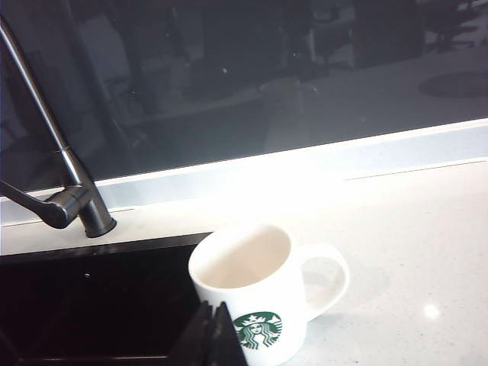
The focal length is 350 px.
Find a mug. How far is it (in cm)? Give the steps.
Location: (246, 266)
Edges: (232, 225), (306, 324)
Apparent size = sqrt((306 - 232)^2 + (324 - 225)^2) = 124 px
True size ≈ 10.2 cm
Distance = focal length * true size / apparent size = 350 * 10.2 / 124 = 28.8 cm
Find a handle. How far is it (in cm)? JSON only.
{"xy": [324, 301], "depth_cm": 30.2}
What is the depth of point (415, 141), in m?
0.476
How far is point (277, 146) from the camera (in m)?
0.522
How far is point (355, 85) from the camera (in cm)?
46.6
